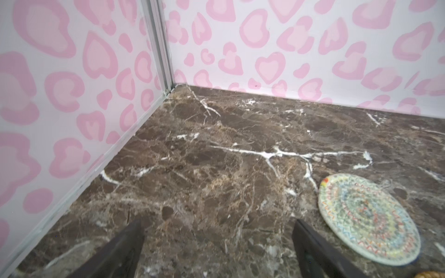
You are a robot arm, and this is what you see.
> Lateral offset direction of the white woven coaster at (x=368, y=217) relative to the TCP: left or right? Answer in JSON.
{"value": "right"}
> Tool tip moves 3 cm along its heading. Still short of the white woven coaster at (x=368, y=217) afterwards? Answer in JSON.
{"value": true}
